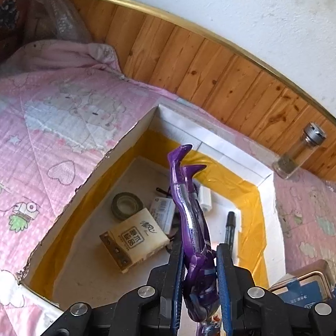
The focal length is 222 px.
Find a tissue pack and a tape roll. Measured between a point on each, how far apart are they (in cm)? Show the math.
Tissue pack: at (133, 241), depth ≈ 25.9 cm
Tape roll: at (126, 203), depth ≈ 32.1 cm
Difference across the image ≈ 5.2 cm
Depth difference = 32.1 - 25.9 = 6.2 cm
Straight-line distance = sqrt(difference across the image^2 + depth difference^2) = sqrt(5.2^2 + 6.2^2) = 8.1 cm
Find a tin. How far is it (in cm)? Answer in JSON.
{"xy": [306, 288], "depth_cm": 12.7}
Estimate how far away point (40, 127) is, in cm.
32.7
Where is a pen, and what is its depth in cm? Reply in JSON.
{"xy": [230, 227], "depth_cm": 38.7}
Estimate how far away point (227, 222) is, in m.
0.397
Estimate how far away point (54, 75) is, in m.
0.412
